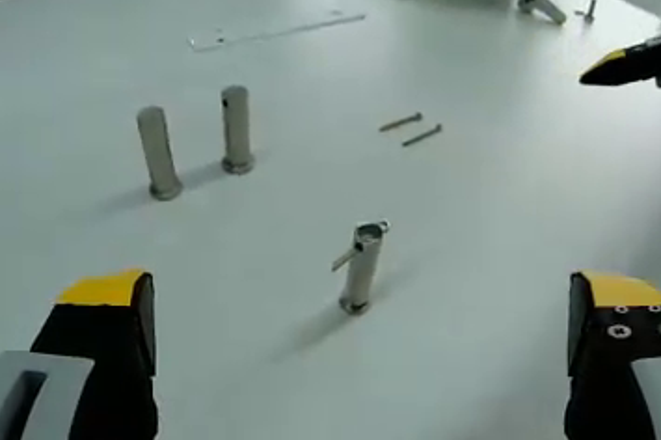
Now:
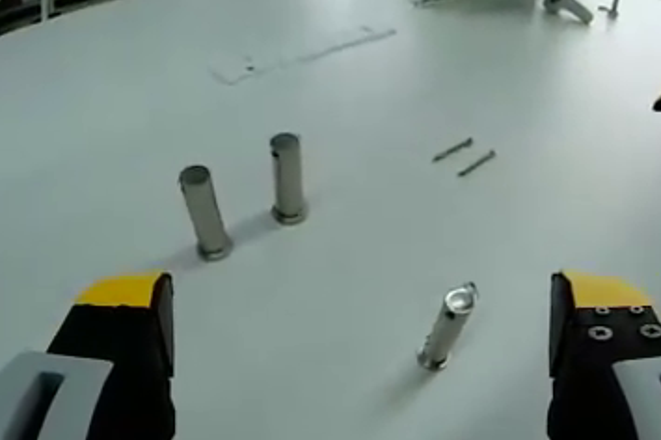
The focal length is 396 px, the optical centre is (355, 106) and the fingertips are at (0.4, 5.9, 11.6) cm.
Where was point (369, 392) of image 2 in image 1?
[289, 327]
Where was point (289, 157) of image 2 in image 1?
[238, 108]
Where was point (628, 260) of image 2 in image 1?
[565, 235]
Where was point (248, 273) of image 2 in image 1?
[195, 214]
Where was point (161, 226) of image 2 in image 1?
[119, 170]
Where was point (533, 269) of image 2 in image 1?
[464, 233]
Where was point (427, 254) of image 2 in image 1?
[359, 208]
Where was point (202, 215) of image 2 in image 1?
[155, 158]
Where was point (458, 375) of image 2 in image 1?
[380, 322]
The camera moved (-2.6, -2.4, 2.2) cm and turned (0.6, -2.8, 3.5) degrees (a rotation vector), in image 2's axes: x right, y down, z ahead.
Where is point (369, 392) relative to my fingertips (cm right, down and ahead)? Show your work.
In image 1: (289, 327)
Lens distortion: too large to triangulate
Estimated depth: about 16.4 cm
Right of the camera: about 0.7 cm
Down from the camera: about 14.7 cm
From the fingertips = (right, down, depth) - fingertips = (0.7, 14.7, 16.4) - (0.4, 5.9, 11.6) = (0.3, 8.8, 4.8) cm
If I closed now, would that point be between the fingertips? no
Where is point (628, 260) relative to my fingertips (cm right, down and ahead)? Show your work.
In image 1: (565, 235)
Lens distortion: too large to triangulate
Estimated depth: about 23.1 cm
Right of the camera: about 20.8 cm
Down from the camera: about 11.7 cm
From the fingertips = (right, down, depth) - fingertips = (20.8, 11.7, 23.1) - (0.4, 5.9, 11.6) = (20.4, 5.8, 11.5) cm
If I closed now, would that point be between the fingertips? no
